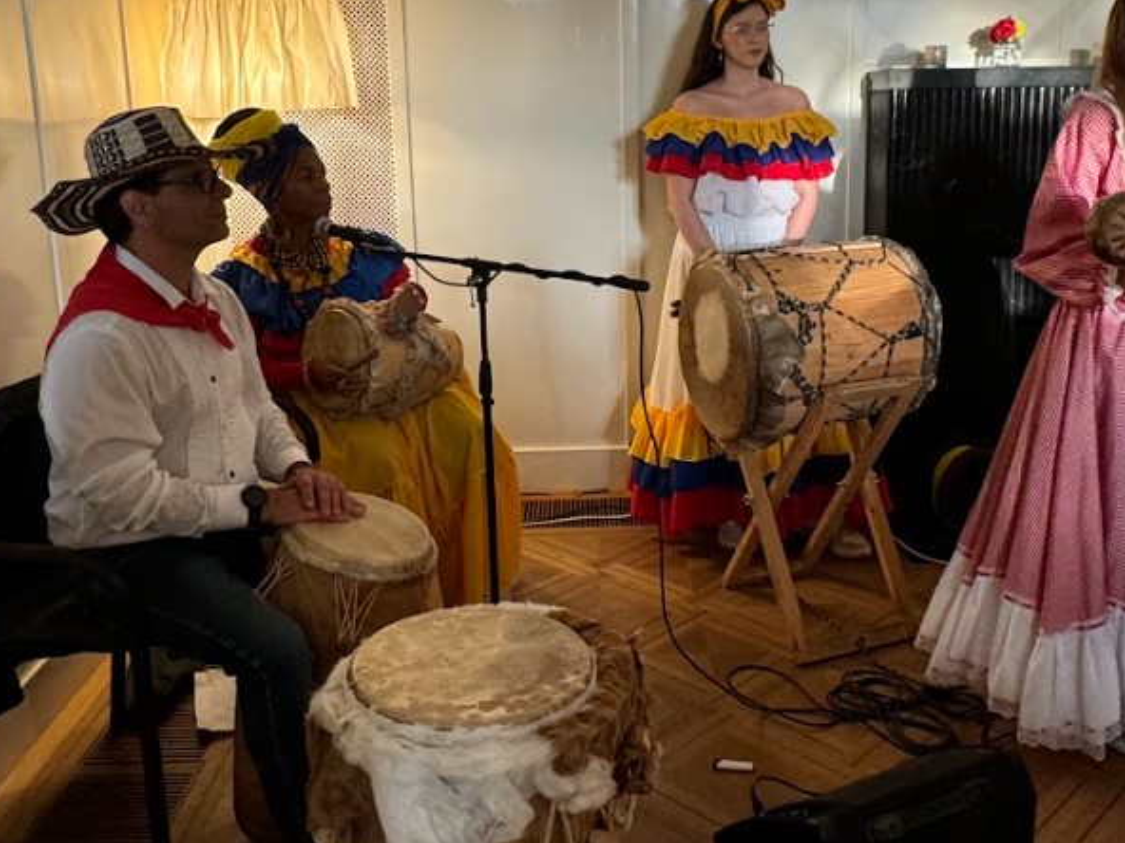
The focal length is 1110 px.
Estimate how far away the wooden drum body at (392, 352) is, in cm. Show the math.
Edge pixels: (303, 354), (463, 354)
True size ≈ 35.9 cm
Size in the image = 463 - 303 = 160 px
Distance = focal length × true size / size in the image = 1110 × 35.9 / 160 = 249.1 cm
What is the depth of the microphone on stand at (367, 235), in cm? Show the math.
Edge pixels: (316, 227), (404, 248)
True size ≈ 19.1 cm
Size in the image = √((404 - 316)² + (248 - 227)²) = 90 px
Distance = focal length × true size / size in the image = 1110 × 19.1 / 90 = 235.6 cm
